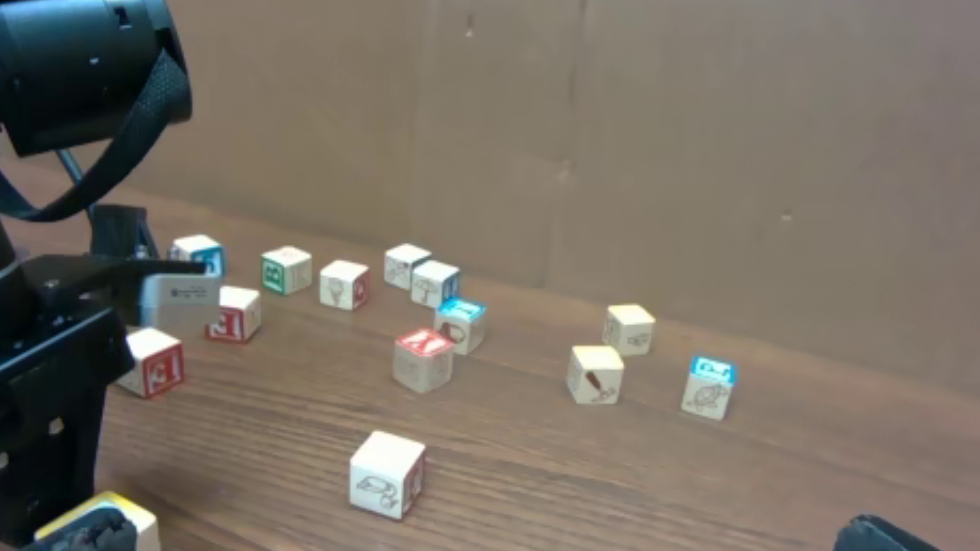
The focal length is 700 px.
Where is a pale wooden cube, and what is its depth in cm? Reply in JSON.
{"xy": [391, 458], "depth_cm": 35.8}
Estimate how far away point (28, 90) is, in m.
0.210
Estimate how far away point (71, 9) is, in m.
0.214
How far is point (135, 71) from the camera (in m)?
0.226
